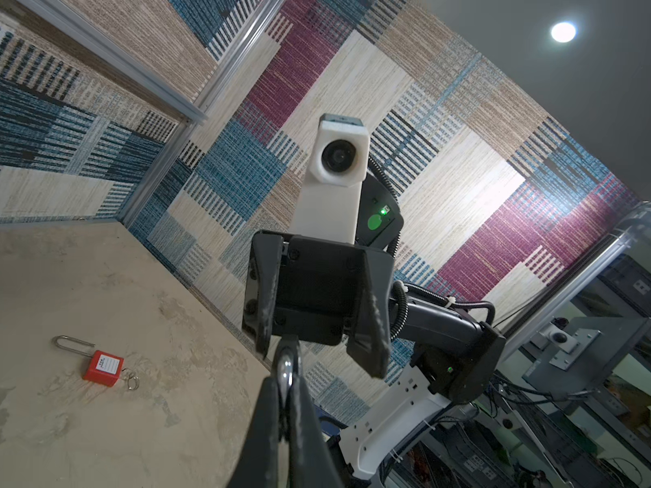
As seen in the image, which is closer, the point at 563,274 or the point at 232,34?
the point at 232,34

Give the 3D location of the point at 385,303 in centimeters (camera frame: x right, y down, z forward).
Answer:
(3.0, 2.9, 14.9)

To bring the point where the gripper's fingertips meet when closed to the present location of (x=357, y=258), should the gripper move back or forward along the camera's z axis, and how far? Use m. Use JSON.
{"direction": "forward", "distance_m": 0.100}

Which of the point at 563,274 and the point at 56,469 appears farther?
the point at 563,274

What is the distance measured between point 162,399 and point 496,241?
0.833 metres

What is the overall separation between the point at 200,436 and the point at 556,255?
0.907m

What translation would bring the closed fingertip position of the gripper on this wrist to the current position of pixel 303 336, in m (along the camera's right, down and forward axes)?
(-0.003, 0.014, 0.104)

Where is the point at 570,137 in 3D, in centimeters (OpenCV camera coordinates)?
(57.7, -24.0, 74.0)

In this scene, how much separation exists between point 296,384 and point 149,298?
2.181ft

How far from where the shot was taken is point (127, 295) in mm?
557

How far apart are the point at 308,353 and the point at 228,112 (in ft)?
2.282

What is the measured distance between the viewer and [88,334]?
0.430 meters

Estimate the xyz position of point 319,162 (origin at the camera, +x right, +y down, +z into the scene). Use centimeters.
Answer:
(-0.5, -5.1, 18.1)

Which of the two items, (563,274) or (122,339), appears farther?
(563,274)

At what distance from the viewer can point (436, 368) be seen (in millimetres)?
454

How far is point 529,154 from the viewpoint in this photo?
744mm

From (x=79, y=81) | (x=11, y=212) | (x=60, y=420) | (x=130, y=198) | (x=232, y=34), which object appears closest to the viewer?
(x=60, y=420)

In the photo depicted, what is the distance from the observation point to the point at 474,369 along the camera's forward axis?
16.61 inches

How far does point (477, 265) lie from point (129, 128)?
935 millimetres

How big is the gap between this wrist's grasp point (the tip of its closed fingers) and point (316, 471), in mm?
37

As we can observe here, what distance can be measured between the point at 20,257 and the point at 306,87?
0.720m

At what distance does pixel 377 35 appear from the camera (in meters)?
0.710

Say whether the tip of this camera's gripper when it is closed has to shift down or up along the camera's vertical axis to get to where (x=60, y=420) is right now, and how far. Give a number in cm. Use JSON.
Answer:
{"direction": "down", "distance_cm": 17.2}

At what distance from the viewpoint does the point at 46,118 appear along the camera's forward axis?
1.374ft

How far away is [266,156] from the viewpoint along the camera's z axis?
0.756 m

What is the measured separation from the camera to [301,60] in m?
0.721

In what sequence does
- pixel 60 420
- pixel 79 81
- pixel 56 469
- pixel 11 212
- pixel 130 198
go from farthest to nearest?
pixel 130 198 → pixel 11 212 → pixel 79 81 → pixel 60 420 → pixel 56 469
